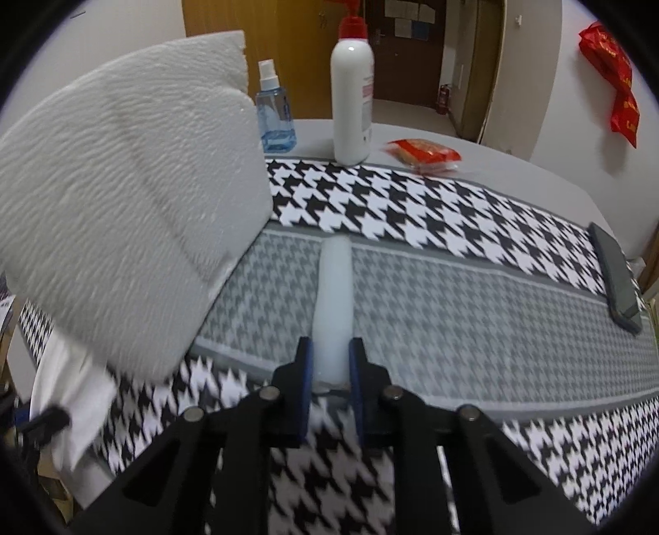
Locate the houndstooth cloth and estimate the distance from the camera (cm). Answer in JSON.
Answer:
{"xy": [453, 296], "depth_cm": 16.1}

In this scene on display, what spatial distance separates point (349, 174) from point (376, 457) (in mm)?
253

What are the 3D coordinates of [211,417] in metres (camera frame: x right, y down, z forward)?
(-0.041, 0.048, 0.071)

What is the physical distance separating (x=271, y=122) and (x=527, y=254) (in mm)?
324

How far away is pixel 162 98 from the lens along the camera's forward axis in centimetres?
6.8

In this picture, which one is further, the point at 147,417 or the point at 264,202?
the point at 264,202

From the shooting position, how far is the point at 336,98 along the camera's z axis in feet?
0.664

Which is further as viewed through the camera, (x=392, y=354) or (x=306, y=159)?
(x=306, y=159)

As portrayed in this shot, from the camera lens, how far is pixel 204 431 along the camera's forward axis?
6.0 cm

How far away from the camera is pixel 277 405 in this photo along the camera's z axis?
76mm

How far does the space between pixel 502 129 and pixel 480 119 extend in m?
1.047

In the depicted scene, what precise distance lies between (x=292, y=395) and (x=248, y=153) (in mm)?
150

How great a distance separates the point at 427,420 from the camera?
68 mm

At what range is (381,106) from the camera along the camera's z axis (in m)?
2.644

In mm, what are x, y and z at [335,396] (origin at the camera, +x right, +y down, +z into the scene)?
(3, 64, 128)

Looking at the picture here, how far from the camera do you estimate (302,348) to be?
114 millimetres

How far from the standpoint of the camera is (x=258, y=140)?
15.6 centimetres
